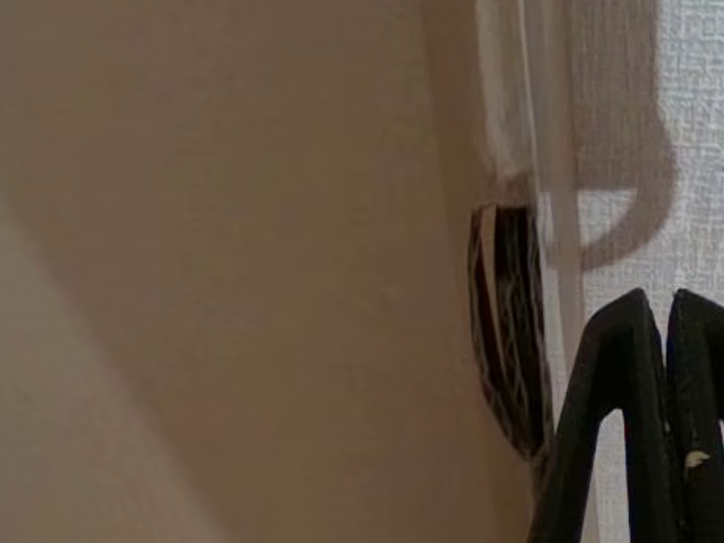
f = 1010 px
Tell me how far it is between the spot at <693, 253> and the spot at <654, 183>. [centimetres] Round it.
~2 centimetres
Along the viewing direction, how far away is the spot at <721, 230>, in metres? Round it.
Around 0.21 metres.
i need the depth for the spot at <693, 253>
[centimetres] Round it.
21 centimetres.
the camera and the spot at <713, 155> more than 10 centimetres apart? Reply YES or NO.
YES
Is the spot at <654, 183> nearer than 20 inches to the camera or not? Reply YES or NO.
YES
